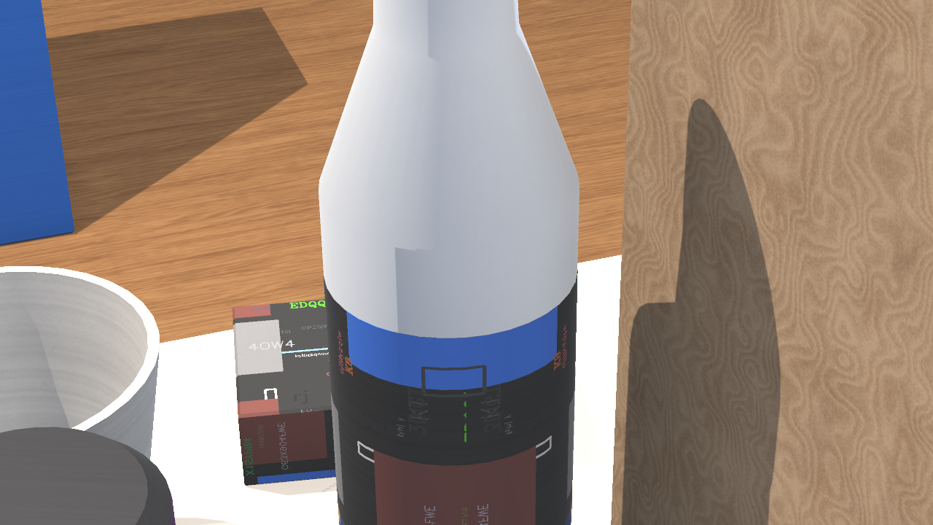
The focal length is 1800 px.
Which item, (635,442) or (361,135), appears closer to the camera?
(361,135)

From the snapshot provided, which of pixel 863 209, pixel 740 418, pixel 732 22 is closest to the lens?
pixel 863 209

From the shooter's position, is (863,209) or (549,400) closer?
(863,209)

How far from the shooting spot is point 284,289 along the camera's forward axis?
5.827 feet

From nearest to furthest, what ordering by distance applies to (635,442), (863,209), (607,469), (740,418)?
(863,209), (740,418), (635,442), (607,469)

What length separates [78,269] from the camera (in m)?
1.812

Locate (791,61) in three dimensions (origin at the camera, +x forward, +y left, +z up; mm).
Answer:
(358, -65, 40)

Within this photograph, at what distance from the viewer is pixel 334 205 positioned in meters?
0.401

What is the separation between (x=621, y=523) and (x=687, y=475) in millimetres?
50

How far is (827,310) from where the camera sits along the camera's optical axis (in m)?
0.367

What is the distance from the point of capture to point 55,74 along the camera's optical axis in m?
2.200

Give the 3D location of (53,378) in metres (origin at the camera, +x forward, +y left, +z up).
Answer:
(0.506, 0.116, -0.033)

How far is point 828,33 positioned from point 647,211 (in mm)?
97

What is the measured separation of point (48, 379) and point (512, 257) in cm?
17.4

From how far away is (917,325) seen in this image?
339mm

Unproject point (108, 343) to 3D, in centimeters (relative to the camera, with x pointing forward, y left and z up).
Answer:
(49.3, 9.8, -2.2)

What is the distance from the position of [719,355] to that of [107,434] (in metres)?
0.150

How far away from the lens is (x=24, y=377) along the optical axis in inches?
19.94

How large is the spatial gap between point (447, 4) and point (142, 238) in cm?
152.5

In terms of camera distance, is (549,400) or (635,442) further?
(635,442)

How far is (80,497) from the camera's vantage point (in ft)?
1.063

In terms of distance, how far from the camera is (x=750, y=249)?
0.390 meters

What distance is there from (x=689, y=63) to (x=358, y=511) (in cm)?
13.7
